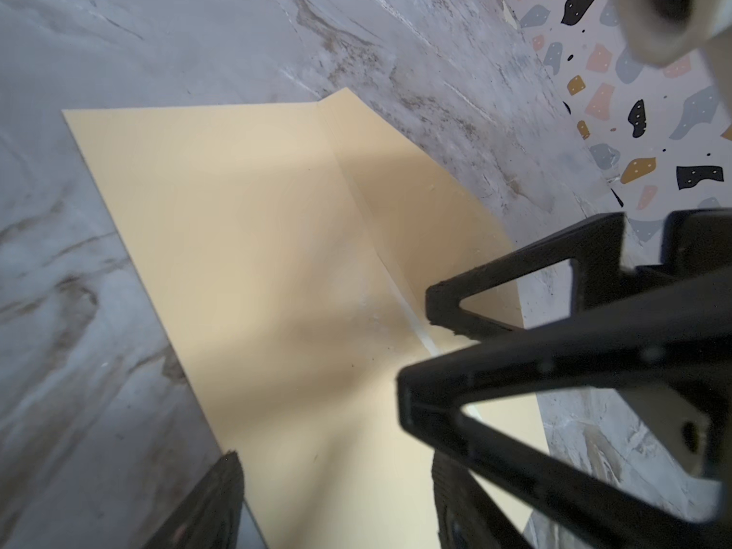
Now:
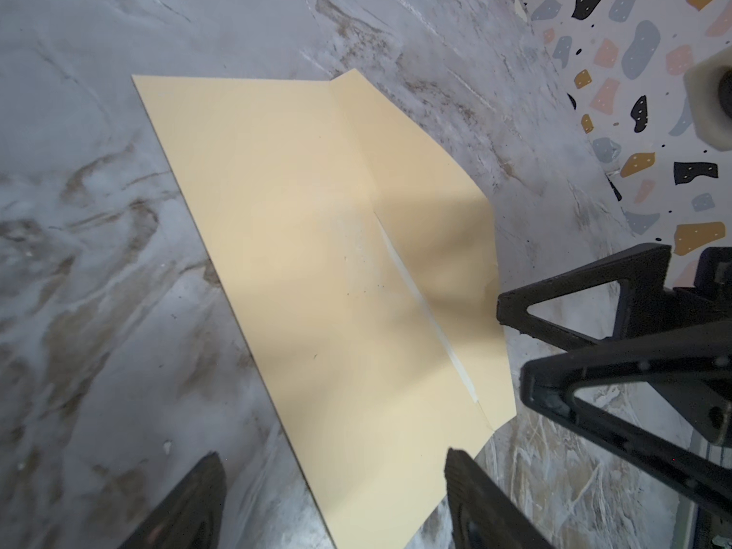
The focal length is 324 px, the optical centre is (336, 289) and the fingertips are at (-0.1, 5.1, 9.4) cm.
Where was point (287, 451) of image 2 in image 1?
out of view
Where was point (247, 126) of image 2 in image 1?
[218, 164]
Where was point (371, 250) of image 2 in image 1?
[377, 303]
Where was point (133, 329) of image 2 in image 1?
[58, 468]
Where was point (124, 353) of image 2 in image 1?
[43, 508]
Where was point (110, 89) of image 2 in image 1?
[30, 131]
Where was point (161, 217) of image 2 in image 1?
[103, 296]
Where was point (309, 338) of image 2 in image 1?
[306, 431]
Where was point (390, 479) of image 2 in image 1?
out of view
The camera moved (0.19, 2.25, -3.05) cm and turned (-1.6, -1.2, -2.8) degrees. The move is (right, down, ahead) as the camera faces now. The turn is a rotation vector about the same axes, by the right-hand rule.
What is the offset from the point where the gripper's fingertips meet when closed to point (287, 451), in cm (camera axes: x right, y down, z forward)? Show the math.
In image 1: out of view, so can't triangulate
Estimated depth ≈ 12.8 cm
Right of the camera ≈ -1.9 cm
Down from the camera ≈ 6.0 cm
Offset = (right, down, depth) − fingertips = (-1.9, 6.0, 12.8) − (-0.1, 5.1, 9.4) = (-1.8, 0.9, 3.4) cm
Between the fingers? no
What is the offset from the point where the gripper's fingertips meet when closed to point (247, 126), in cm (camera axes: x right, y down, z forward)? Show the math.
In image 1: (218, 164)
Lens distortion: small, but non-square pixels can throw off triangulation
Estimated depth ≈ 15.9 cm
Right of the camera ≈ -4.4 cm
Down from the camera ≈ -7.5 cm
Offset = (right, down, depth) − fingertips = (-4.4, -7.5, 15.9) − (-0.1, 5.1, 9.4) = (-4.3, -12.6, 6.5) cm
Between the fingers? no
